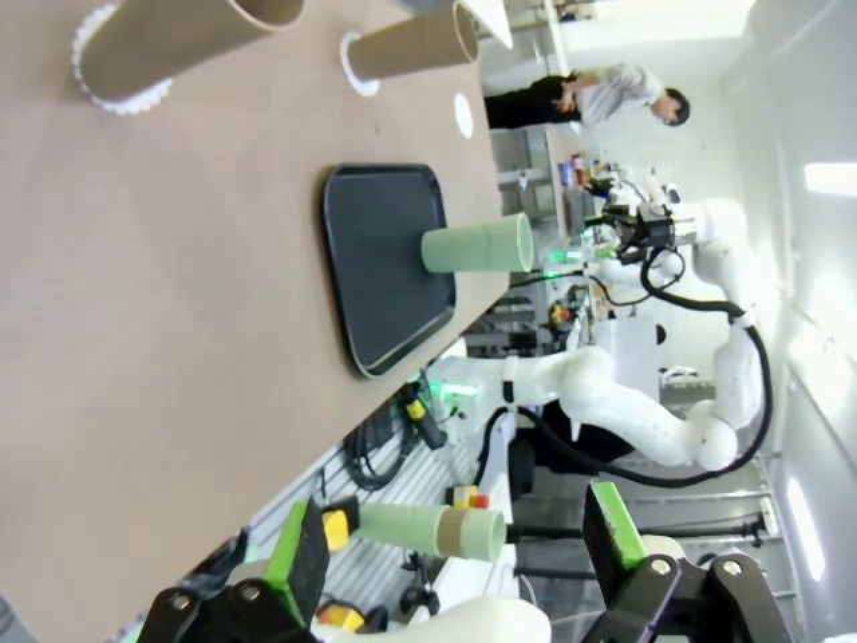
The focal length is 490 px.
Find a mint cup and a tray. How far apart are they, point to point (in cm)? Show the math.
Mint cup: pixel (477, 247), depth: about 69.9 cm
Tray: pixel (382, 268), depth: about 64.5 cm
Offset across the image: about 13.8 cm
Depth offset = 69.9 - 64.5 = 5.4 cm
Distance = sqrt(offset across the image^2 + depth offset^2) = sqrt(13.8^2 + 5.4^2) = 14.8 cm
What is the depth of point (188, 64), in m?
0.252
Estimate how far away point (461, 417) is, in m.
1.138
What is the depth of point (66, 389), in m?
0.259
